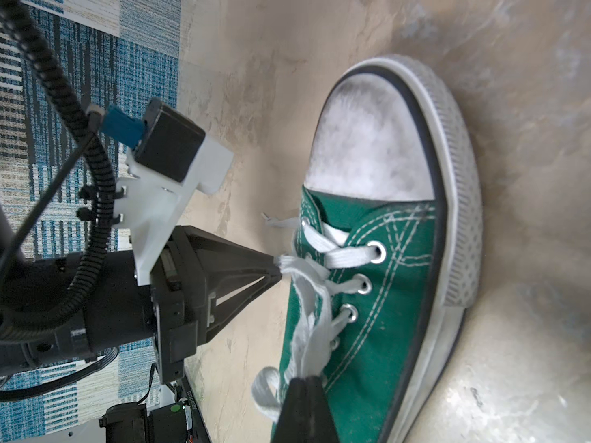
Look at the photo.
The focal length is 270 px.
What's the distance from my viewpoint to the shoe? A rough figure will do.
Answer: 11 cm
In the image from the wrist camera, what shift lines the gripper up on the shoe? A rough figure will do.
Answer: right 3 cm / up 3 cm
